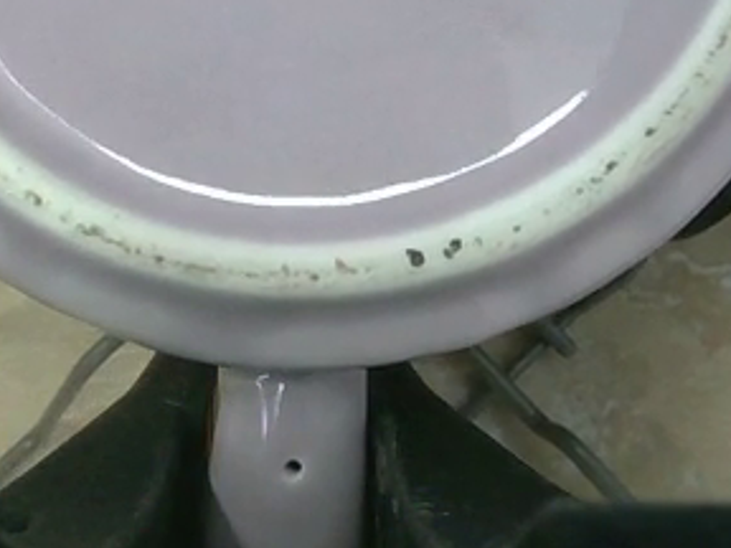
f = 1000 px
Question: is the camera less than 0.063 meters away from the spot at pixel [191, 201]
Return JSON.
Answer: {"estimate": false}

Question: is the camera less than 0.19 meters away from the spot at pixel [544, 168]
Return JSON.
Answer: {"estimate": true}

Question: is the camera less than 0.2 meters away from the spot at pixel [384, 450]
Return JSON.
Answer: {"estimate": true}

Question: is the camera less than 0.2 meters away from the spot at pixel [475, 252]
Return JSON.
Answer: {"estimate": true}

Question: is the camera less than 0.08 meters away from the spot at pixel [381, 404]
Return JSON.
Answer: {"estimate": false}

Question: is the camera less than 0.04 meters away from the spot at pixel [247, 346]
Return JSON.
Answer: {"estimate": false}

